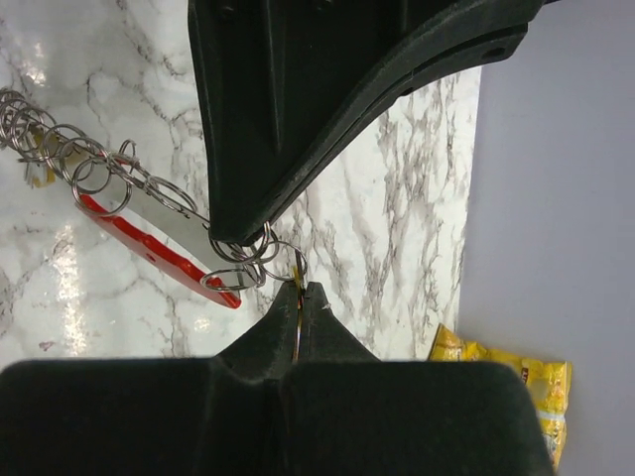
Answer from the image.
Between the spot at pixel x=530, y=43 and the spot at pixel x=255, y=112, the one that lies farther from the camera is the spot at pixel x=530, y=43.
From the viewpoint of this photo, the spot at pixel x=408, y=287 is 22.3 in away.
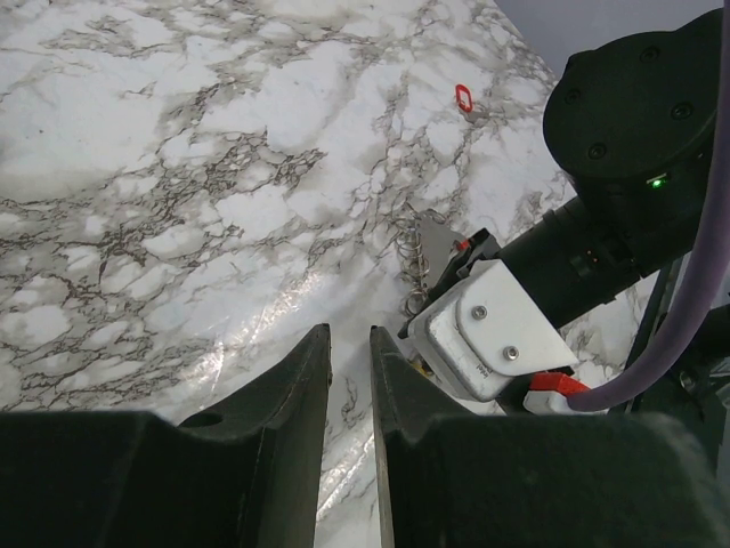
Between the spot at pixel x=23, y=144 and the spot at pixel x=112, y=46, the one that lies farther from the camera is the spot at pixel x=112, y=46.
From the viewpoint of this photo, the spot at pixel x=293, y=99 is 16.4 in away.
